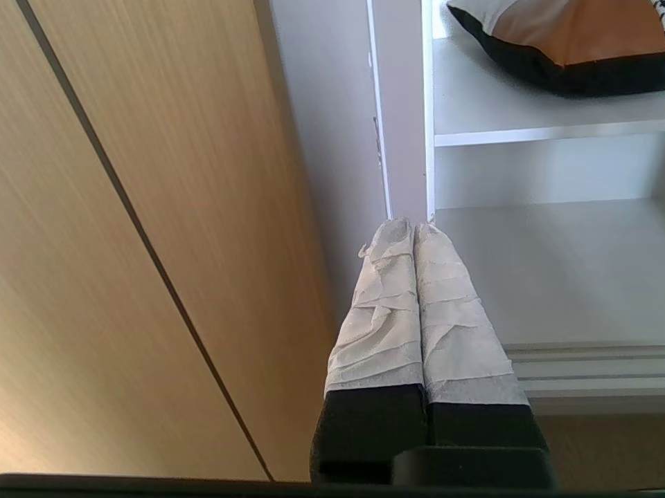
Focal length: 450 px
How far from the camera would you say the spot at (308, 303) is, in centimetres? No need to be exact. Approximately 43 cm.
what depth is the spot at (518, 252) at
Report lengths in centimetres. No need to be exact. Approximately 101 cm.
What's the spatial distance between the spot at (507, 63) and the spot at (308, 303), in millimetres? Approximately 476 mm.
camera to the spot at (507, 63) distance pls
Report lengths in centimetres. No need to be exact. Approximately 64 cm.
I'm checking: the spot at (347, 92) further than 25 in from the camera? No.
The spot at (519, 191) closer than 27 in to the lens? No.
